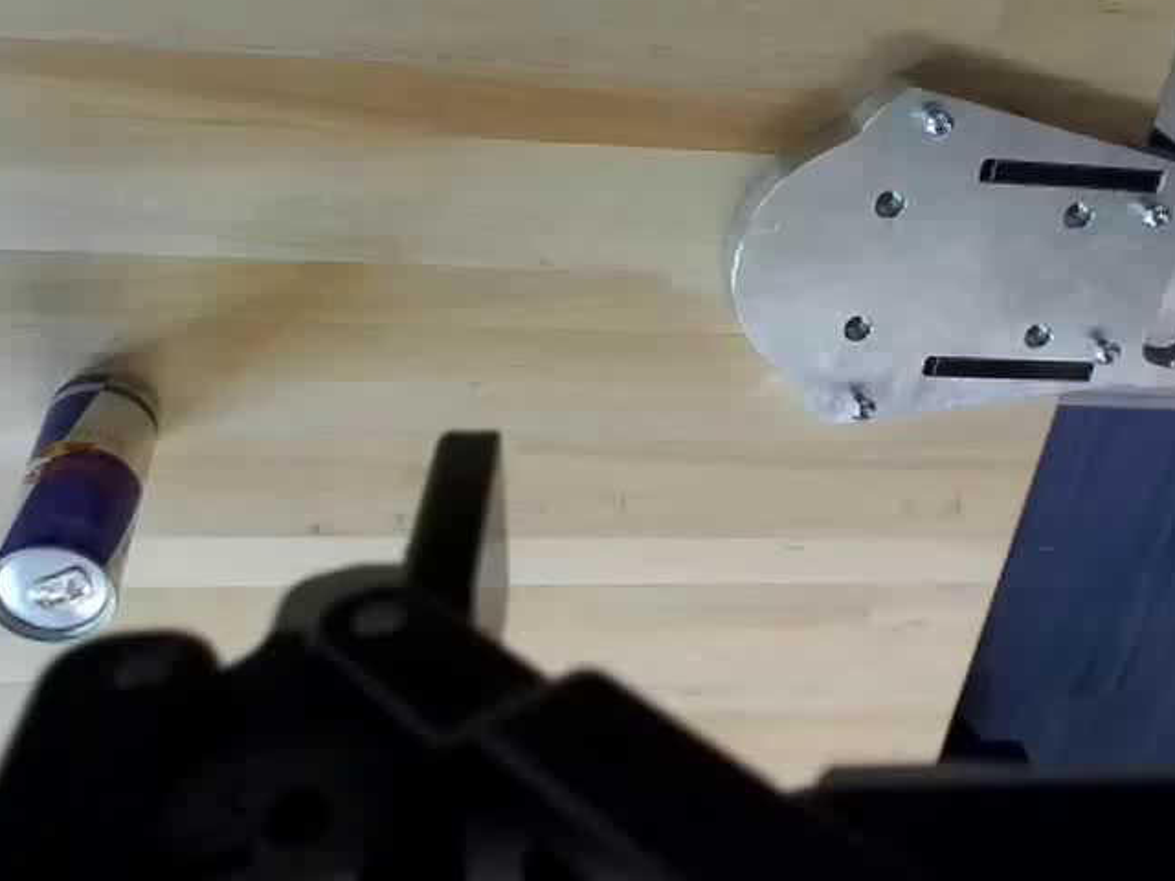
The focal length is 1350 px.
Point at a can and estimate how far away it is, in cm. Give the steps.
Pixel: (55, 564)
Edges: (23, 491), (133, 524)
Apparent size = √((133 − 23)² + (524 − 491)²) = 115 px
Actual size ≈ 4.7 cm
Depth = focal length × actual size ÷ apparent size = 1350 × 4.7 ÷ 115 = 55.2 cm
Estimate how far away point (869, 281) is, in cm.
66.7
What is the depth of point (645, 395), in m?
0.692
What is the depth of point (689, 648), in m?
0.787
